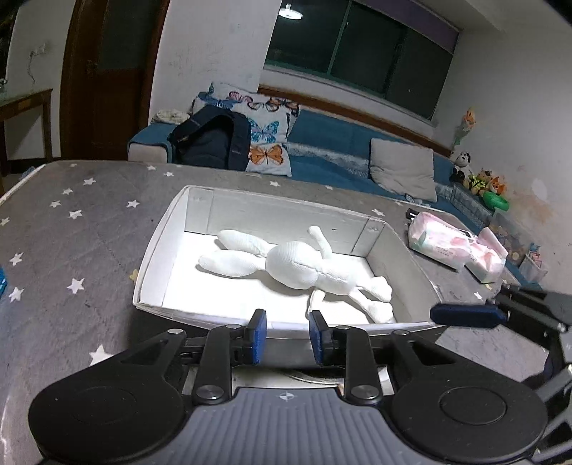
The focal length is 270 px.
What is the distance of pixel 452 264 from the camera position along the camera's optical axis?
435 mm

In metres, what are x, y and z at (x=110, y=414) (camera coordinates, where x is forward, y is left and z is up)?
(0.042, 0.041, -0.038)

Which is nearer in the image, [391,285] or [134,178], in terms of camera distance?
[391,285]

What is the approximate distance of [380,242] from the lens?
14.47 inches

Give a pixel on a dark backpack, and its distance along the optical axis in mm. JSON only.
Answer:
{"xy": [211, 141], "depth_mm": 1140}

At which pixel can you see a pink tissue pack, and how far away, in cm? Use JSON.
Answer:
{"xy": [454, 245], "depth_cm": 42.5}

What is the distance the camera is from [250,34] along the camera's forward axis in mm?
1347

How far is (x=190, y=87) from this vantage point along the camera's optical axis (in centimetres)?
150.8

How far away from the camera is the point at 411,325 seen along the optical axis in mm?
204

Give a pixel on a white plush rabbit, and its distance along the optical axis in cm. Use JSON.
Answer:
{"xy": [297, 267], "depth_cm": 27.1}

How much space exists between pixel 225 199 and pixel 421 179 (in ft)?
6.488

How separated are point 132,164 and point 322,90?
212.8 cm

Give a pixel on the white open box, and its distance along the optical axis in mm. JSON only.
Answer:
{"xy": [154, 247], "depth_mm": 200}

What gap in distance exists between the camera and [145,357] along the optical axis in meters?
0.075

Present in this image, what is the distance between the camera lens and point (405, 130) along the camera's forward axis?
2186 millimetres

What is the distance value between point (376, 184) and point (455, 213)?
779mm

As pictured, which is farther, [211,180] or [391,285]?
[211,180]

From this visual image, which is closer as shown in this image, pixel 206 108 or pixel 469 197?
pixel 206 108

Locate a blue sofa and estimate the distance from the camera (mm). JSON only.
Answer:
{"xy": [333, 150], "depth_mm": 1823}

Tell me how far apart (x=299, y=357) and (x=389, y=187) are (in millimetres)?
1804

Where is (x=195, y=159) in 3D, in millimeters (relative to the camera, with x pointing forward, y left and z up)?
(1145, 438, 428)

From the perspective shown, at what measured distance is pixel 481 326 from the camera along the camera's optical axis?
140 millimetres
